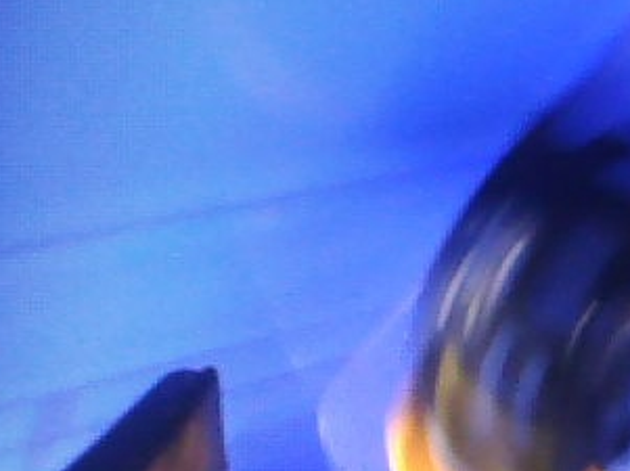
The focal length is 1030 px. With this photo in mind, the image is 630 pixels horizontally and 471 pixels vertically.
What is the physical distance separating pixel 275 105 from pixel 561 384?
0.180 feet

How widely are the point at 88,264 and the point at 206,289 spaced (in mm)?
29

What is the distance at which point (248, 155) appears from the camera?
0.149 meters

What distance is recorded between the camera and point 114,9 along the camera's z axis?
0.364ft

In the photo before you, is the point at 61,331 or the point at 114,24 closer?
the point at 114,24

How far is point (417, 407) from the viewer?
0.157 m

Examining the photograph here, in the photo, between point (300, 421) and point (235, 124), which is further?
point (300, 421)

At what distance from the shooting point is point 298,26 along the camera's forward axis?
0.125 m

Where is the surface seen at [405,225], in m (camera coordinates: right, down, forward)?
(0.017, -0.002, 0.194)

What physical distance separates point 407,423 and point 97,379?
74 mm

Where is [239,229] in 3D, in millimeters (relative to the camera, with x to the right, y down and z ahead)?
(-12, -1, 171)

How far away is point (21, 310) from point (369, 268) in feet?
0.226

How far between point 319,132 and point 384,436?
13.1cm

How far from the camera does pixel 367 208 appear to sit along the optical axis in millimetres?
181

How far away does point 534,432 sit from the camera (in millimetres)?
145

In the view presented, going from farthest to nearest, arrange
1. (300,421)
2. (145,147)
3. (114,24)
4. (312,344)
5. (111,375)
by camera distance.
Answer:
(300,421)
(312,344)
(111,375)
(145,147)
(114,24)

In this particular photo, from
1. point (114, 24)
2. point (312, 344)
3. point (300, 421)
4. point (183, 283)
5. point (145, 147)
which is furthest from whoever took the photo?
point (300, 421)

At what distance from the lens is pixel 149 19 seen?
11.5 centimetres

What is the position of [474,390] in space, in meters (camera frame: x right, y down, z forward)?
(0.023, 0.022, 0.146)

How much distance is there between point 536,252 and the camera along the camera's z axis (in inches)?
5.51

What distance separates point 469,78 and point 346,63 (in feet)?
0.080

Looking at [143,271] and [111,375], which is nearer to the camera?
[143,271]

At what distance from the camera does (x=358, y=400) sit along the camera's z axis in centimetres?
27.0
